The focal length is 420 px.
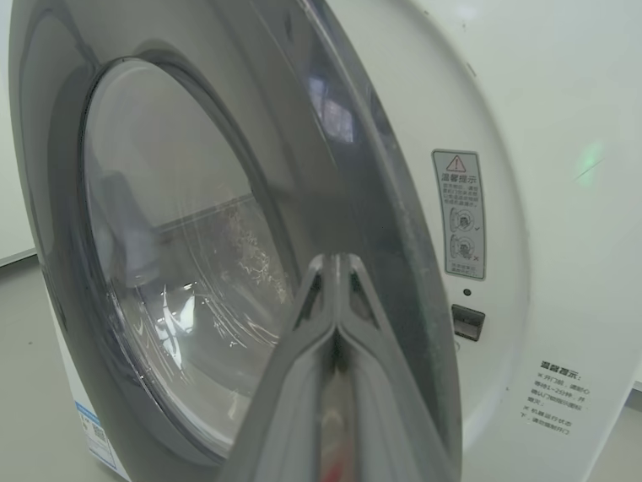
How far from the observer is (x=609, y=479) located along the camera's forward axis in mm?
653

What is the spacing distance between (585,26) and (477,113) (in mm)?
49

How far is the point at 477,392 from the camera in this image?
23.2cm

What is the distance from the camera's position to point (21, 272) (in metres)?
1.042

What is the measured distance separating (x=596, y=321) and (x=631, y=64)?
104mm

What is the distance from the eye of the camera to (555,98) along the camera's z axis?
0.158 m

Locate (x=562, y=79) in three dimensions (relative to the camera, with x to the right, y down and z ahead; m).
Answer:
(0.092, -0.061, 0.155)

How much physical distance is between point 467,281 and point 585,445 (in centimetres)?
9.5

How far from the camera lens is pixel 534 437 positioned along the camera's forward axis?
0.697ft

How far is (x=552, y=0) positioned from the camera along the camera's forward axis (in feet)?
0.487

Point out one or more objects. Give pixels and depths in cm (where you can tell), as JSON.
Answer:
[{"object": "door", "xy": [372, 180]}, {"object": "washing machine", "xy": [583, 136], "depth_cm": 15.8}]

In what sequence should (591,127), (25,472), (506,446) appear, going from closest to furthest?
(591,127), (506,446), (25,472)

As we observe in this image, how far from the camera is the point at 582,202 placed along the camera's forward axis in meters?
0.166

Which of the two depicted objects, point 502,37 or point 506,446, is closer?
point 502,37

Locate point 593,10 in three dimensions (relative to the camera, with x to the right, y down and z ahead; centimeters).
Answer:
(9.8, -8.2, 14.3)

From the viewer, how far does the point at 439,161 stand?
200 millimetres

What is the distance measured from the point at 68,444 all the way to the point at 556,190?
73.5 cm
